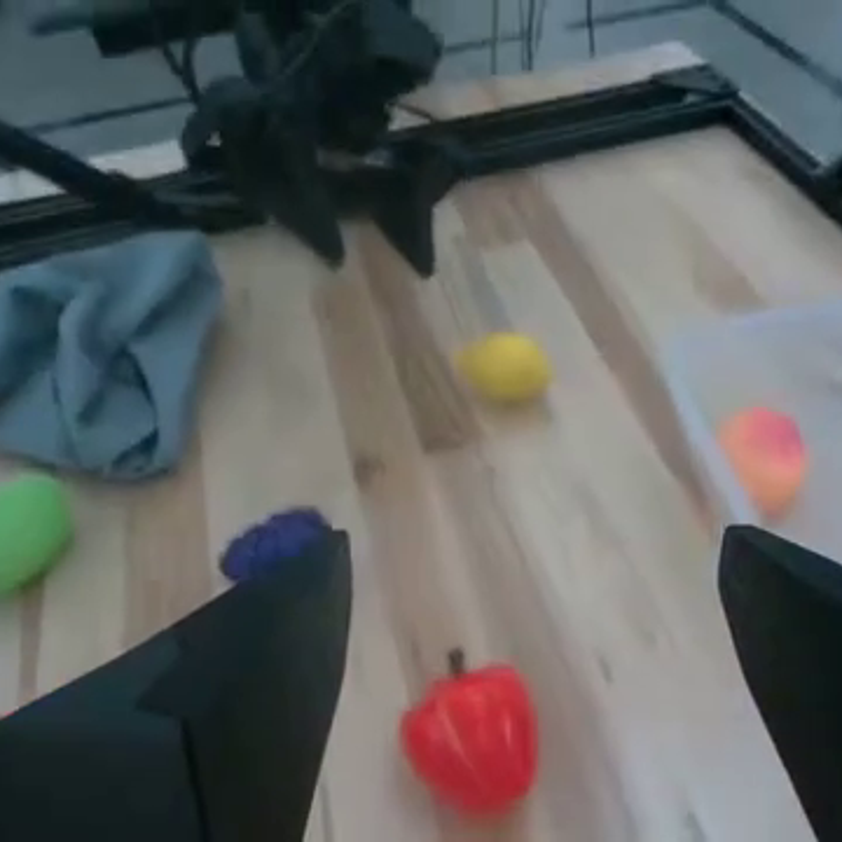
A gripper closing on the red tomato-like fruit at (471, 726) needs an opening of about 5.3 cm.
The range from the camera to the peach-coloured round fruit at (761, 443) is 39.8 cm.
